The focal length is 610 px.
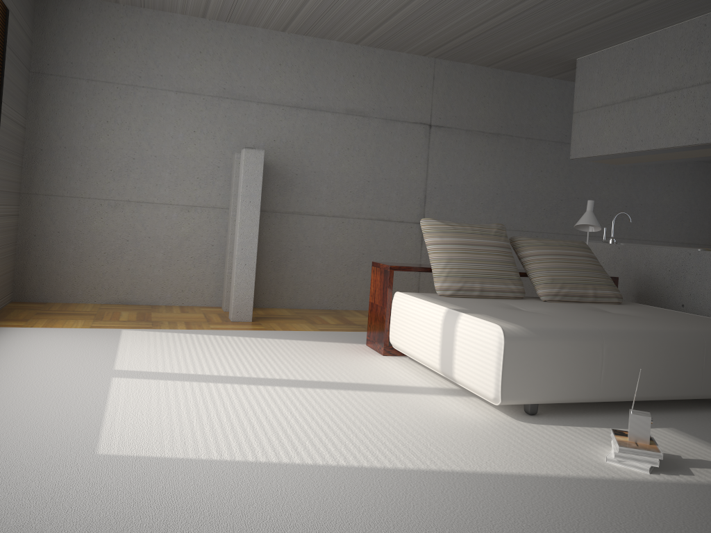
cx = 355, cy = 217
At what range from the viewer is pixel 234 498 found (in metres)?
2.22

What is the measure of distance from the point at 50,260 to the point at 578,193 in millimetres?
6500

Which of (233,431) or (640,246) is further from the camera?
(640,246)

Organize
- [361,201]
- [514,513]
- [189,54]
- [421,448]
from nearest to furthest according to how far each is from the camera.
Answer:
[514,513] → [421,448] → [189,54] → [361,201]

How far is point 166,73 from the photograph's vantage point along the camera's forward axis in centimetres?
658

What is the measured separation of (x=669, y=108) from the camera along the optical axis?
19.2 ft

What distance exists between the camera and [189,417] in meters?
3.07

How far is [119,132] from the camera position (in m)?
6.44

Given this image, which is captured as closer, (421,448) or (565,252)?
(421,448)

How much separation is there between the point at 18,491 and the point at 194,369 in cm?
185

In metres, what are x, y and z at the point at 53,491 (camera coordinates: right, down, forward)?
(-1.07, 0.97, 2.18)

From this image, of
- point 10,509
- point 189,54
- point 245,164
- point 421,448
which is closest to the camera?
point 10,509

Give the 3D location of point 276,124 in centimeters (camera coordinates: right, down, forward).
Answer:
(-89, -105, 697)

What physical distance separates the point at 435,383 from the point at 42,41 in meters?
5.13

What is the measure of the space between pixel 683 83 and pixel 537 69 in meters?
2.29

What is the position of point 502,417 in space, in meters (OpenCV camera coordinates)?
(0.83, 1.13, 3.45)

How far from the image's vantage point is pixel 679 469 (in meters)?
2.84

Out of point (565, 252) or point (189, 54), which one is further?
point (189, 54)

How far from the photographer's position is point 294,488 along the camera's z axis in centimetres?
235

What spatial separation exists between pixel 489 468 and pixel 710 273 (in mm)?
3653

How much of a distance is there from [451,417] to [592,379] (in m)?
0.87

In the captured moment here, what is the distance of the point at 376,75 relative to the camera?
24.1 feet

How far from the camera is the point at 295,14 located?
6347 mm
